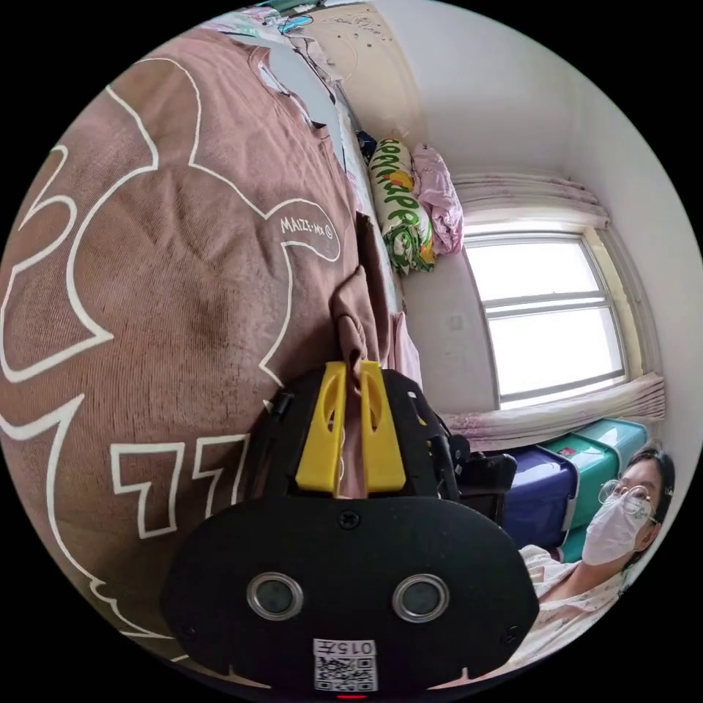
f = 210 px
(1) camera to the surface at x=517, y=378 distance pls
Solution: About 1.123 meters from the camera.
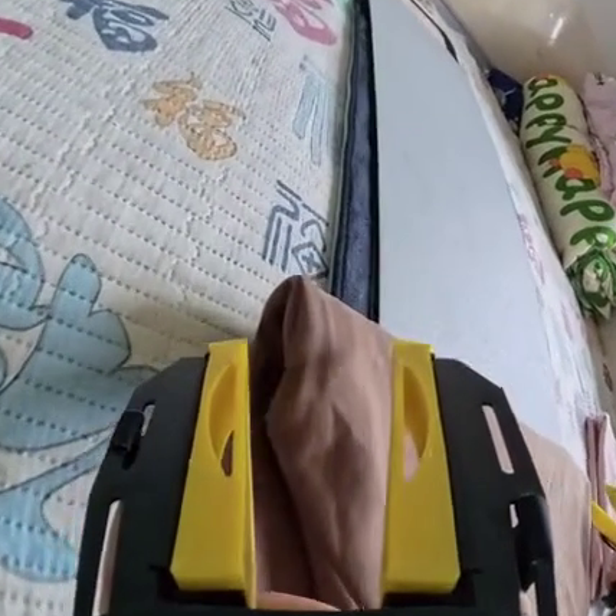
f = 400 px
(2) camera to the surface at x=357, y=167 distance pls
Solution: About 0.306 meters from the camera.
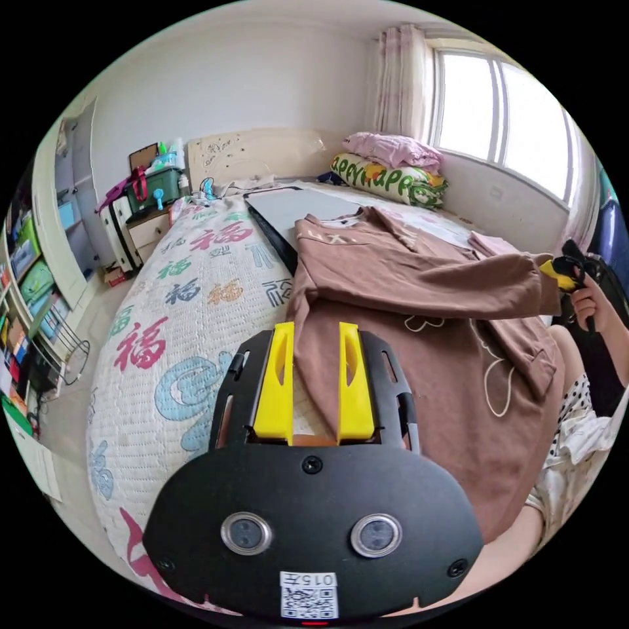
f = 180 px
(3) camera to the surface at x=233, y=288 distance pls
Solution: About 0.274 meters from the camera.
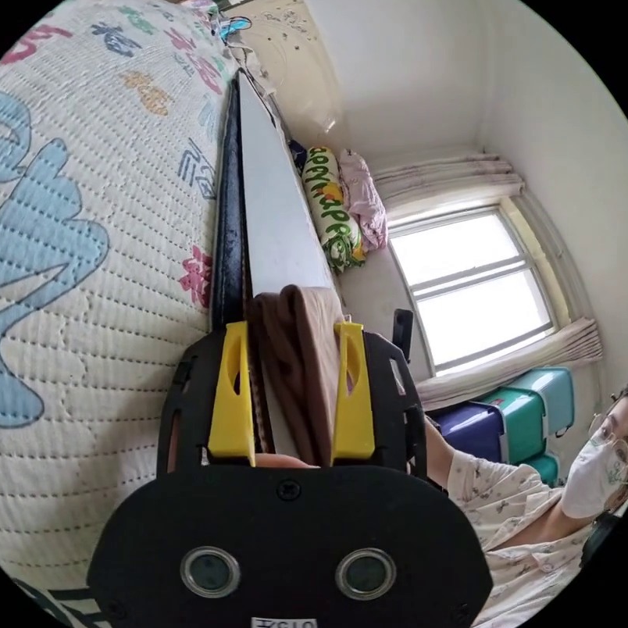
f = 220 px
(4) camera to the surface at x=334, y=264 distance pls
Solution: About 1.500 meters from the camera.
